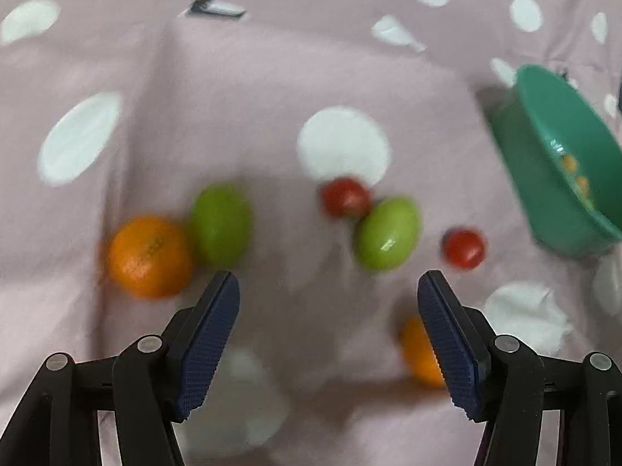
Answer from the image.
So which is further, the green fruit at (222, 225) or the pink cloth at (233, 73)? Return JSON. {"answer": "pink cloth"}
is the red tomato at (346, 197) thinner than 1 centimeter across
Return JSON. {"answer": false}
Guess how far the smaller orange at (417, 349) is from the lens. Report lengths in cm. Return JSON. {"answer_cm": 16.1}
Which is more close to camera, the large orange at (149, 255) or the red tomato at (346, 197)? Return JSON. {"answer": "large orange"}
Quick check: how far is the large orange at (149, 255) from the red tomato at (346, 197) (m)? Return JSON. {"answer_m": 0.121}
